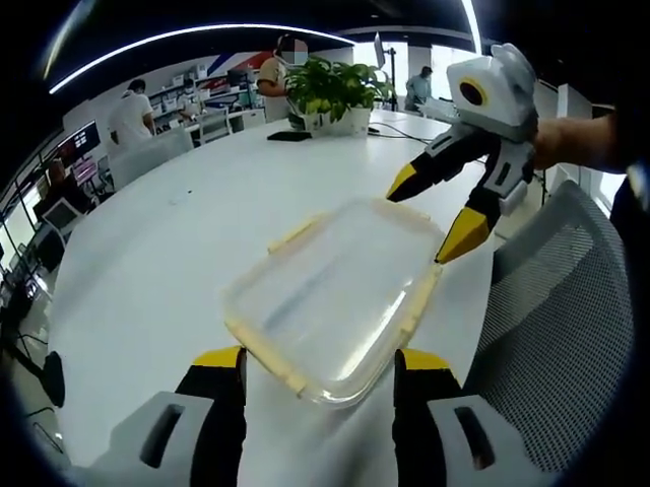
Q: dist the spot at pixel <259, 105> to the spot at pixel <266, 147>? Use inches.
A: ~158.9 inches
Q: How far does the spot at pixel <192, 125> lie from the point of view of this shot? Use inches.
A: Somewhere near 102.9 inches.
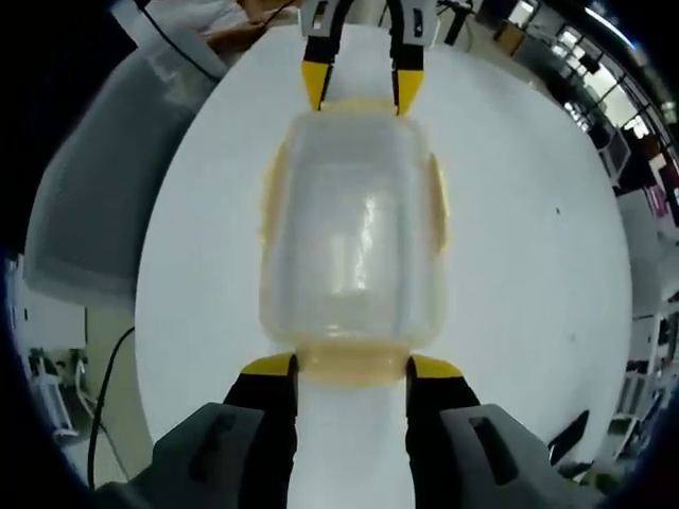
Q: dist the spot at pixel <256, 182> to the spot at pixel <212, 265>? Use inches.
A: ~3.7 inches
Q: How far does the spot at pixel <308, 326> lie from the point of view of this shot? Use inches.
A: Somewhere near 6.2 inches.
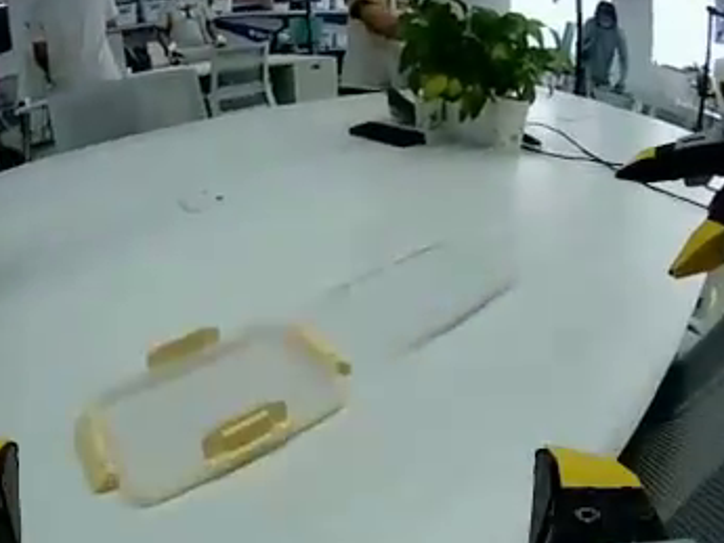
Q: dist the spot at pixel <502, 520> to the spot at pixel <66, 399>? Use inches.
A: ~12.7 inches
Q: How far does the spot at pixel <250, 250> lie from the point of view of this shot? Use inches.
A: Somewhere near 19.4 inches.
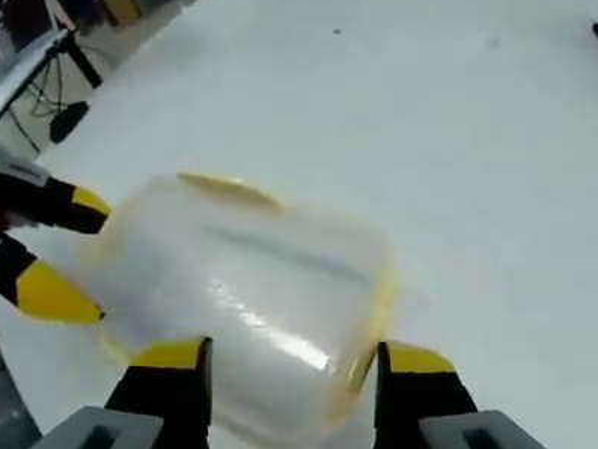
Q: dist the spot at pixel <425, 9> to the spot at pixel <359, 51>? Use inches.
A: ~6.2 inches
Q: How far does the spot at pixel <359, 51> lie from the point of view of this shot? Use inches.
A: Somewhere near 12.9 inches.
